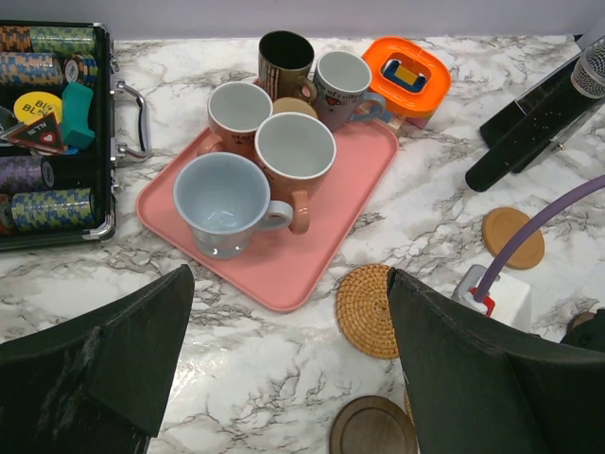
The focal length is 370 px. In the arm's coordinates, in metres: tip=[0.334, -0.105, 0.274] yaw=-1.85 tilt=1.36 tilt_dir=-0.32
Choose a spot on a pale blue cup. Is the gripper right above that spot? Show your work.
Pale blue cup: at (343, 76)
Spot straight below the gripper: (248, 365)
Offset right in the image ≈ 0.090 m
Offset up in the image ≈ 0.333 m
Image right, in the arm's axes = (cos(yaw), sin(yaw)) = (cos(-1.85), sin(-1.85)) = (-0.276, -0.961)
Image up, in the arm's axes = (-sin(yaw), cos(yaw)) = (0.961, -0.276)
Move = offset right × image right + offset up × image up = 0.090 × (-0.276, -0.961) + 0.333 × (0.961, -0.276) = (0.295, -0.178) m
Goal = tip + move = (0.334, -0.105) + (0.295, -0.178) = (0.629, -0.283) m
Length of the move = √(0.295² + (-0.178)²) = 0.345 m
Lined up (within 0.02 m)? 0.345 ≥ 0.02, so no
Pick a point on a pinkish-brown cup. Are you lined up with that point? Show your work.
Pinkish-brown cup: at (295, 146)
Spot straight below the gripper: (248, 365)
Offset right in the image ≈ 0.029 m
Offset up in the image ≈ 0.210 m
Image right, in the arm's axes = (cos(yaw), sin(yaw)) = (cos(-1.85), sin(-1.85)) = (-0.276, -0.961)
Image up, in the arm's axes = (-sin(yaw), cos(yaw)) = (0.961, -0.276)
Move = offset right × image right + offset up × image up = 0.029 × (-0.276, -0.961) + 0.210 × (0.961, -0.276) = (0.194, -0.086) m
Goal = tip + move = (0.334, -0.105) + (0.194, -0.086) = (0.528, -0.191) m
Length of the move = √(0.194² + (-0.086)²) = 0.212 m
Lined up (within 0.02 m)? 0.212 ≥ 0.02, so no
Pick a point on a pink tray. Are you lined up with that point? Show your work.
Pink tray: at (280, 269)
Spot straight below the gripper: (248, 365)
Offset right in the image ≈ 0.028 m
Offset up in the image ≈ 0.103 m
Image right, in the arm's axes = (cos(yaw), sin(yaw)) = (cos(-1.85), sin(-1.85)) = (-0.276, -0.961)
Image up, in the arm's axes = (-sin(yaw), cos(yaw)) = (0.961, -0.276)
Move = offset right × image right + offset up × image up = 0.028 × (-0.276, -0.961) + 0.103 × (0.961, -0.276) = (0.091, -0.055) m
Goal = tip + move = (0.334, -0.105) + (0.091, -0.055) = (0.425, -0.160) m
Length of the move = √(0.091² + (-0.055)²) = 0.106 m
Lined up (within 0.02 m)? 0.106 ≥ 0.02, so no
